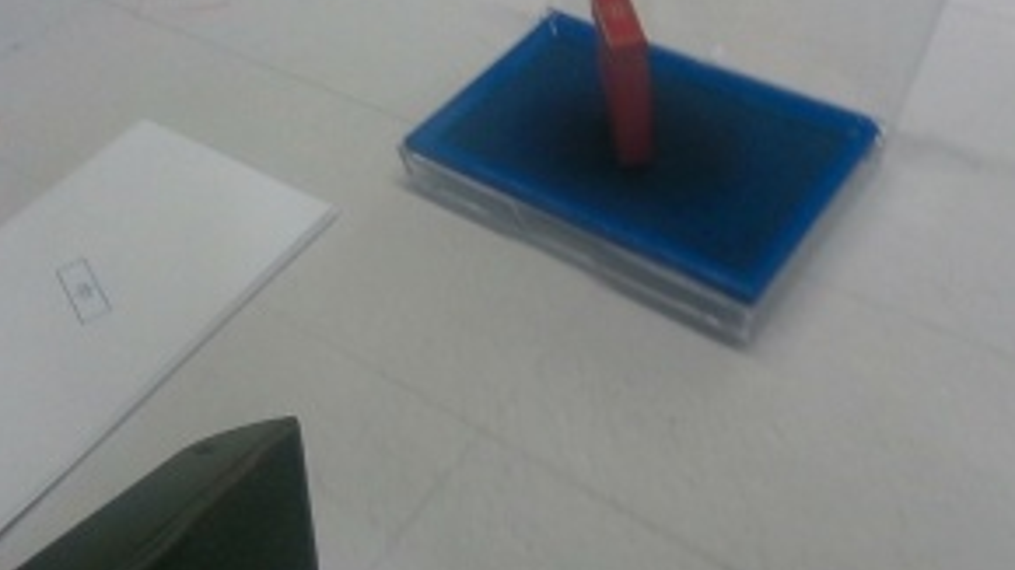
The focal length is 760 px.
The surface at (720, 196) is 1.6 cm above the work surface.
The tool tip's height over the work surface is 7.9 cm.
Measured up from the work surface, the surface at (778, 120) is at 1.5 cm.
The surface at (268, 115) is 0.0 cm above the work surface.
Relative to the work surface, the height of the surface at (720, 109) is 1.5 cm.
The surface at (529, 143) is 1.6 cm above the work surface.
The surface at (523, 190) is 1.6 cm above the work surface.
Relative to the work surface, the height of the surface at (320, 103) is 0.0 cm.
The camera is 18.0 cm above the work surface.
